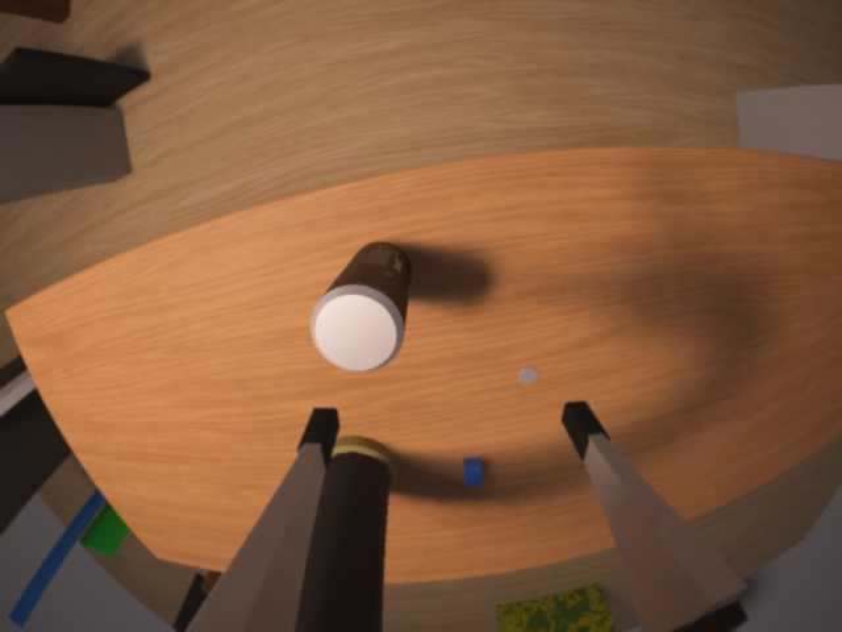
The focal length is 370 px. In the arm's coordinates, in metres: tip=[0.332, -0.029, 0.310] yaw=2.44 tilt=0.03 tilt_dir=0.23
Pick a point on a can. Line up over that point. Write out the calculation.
Can: at (365, 310)
Where the gripper would land: (436, 265)
Gap right in the image ≈ -0.042 m
Gap up in the image ≈ 0.011 m (measured parallel to the ground, though from here the point appears below the landing spot)
Image right, in the arm's axes = (cos(yaw), sin(yaw)) = (cos(2.44), sin(2.44)) = (-0.764, 0.645)
Image up, in the arm's axes = (-sin(yaw), cos(yaw)) = (-0.645, -0.764)
Move = gap right × image right + gap up × image up = -0.042 × (-0.764, 0.645) + 0.011 × (-0.645, -0.764) = (0.025, -0.035) m
Target = tip + move = (0.332, -0.029) + (0.025, -0.035) = (0.357, -0.064) m
Distance to move = √(0.025² + (-0.035)²) = 0.043 m
Lined up to begin with (within 0.02 m)? 0.043 ≥ 0.02, so no
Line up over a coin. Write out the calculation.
Coin: at (528, 375)
Where the gripper would land: (436, 265)
Gap right in the image ≈ 0.093 m
Gap up in the image ≈ -0.111 m
Image right, in the arm's axes = (cos(yaw), sin(yaw)) = (cos(2.44), sin(2.44)) = (-0.764, 0.645)
Image up, in the arm's axes = (-sin(yaw), cos(yaw)) = (-0.645, -0.764)
Move = gap right × image right + gap up × image up = 0.093 × (-0.764, 0.645) + (-0.111) × (-0.645, -0.764) = (0.001, 0.145) m
Target = tip + move = (0.332, -0.029) + (0.001, 0.145) = (0.333, 0.116) m
Distance to move = √(0.001² + 0.145²) = 0.145 m
Lined up to begin with (within 0.02 m)? 0.145 ≥ 0.02, so no
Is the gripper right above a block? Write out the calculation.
Block: at (472, 472)
Where the gripper would land: (436, 265)
Gap right in the image ≈ 0.043 m
Gap up in the image ≈ -0.228 m
Image right, in the arm's axes = (cos(yaw), sin(yaw)) = (cos(2.44), sin(2.44)) = (-0.764, 0.645)
Image up, in the arm's axes = (-sin(yaw), cos(yaw)) = (-0.645, -0.764)
Move = gap right × image right + gap up × image up = 0.043 × (-0.764, 0.645) + (-0.228) × (-0.645, -0.764) = (0.114, 0.202) m
Target = tip + move = (0.332, -0.029) + (0.114, 0.202) = (0.446, 0.173) m
Distance to move = √(0.114² + 0.202²) = 0.232 m
Lined up (within 0.02 m)? 0.232 ≥ 0.02, so no
